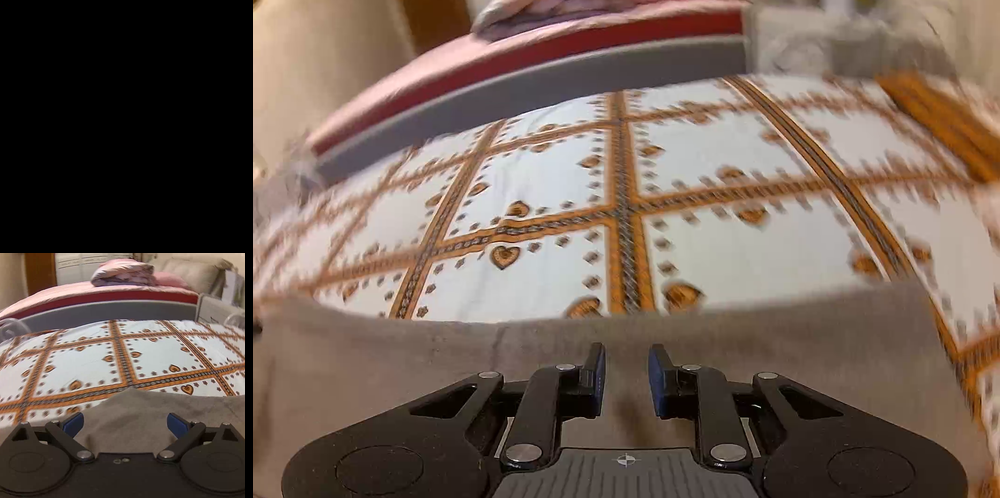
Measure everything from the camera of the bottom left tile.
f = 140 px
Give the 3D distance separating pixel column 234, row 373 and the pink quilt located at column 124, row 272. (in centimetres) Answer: 110.8cm
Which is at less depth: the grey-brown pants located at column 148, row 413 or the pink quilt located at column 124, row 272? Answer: the grey-brown pants
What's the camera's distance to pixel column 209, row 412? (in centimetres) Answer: 18.2cm
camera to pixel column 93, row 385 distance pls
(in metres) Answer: 0.246m
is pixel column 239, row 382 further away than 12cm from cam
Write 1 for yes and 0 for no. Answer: 1
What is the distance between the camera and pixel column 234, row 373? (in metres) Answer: 0.272m
